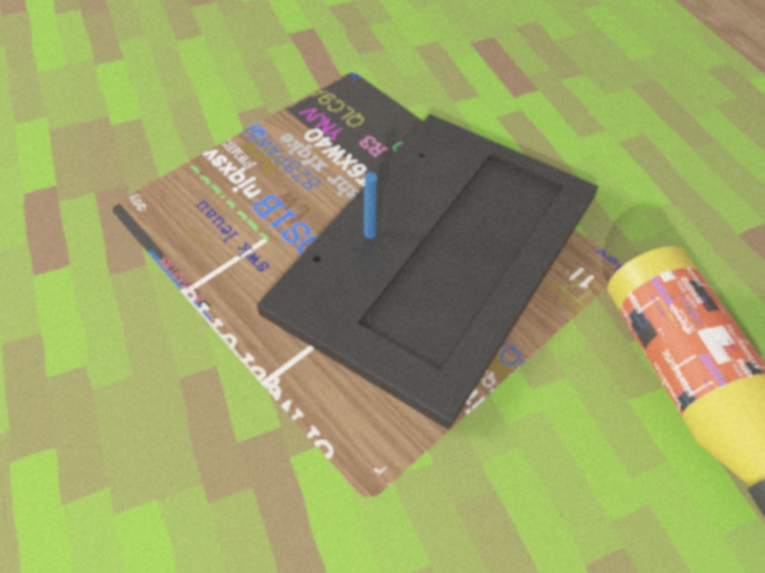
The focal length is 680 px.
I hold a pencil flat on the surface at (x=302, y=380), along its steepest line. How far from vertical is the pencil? 90°
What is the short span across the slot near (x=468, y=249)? 2.1 inches
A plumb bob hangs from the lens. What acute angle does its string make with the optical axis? 34°
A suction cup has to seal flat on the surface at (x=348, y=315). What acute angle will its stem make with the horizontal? 90°
